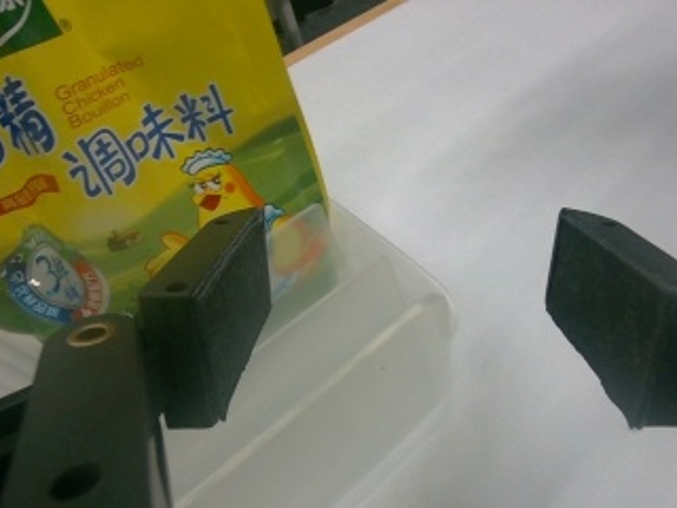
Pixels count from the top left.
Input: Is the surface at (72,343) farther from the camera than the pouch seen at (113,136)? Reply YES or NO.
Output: NO
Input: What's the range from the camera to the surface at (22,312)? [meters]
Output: 0.179 m
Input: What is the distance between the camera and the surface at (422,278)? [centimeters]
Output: 24.3 cm
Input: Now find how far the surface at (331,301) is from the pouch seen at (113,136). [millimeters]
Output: 129 mm
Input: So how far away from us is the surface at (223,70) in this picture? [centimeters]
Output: 16.0 cm
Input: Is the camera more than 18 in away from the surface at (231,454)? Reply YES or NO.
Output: NO
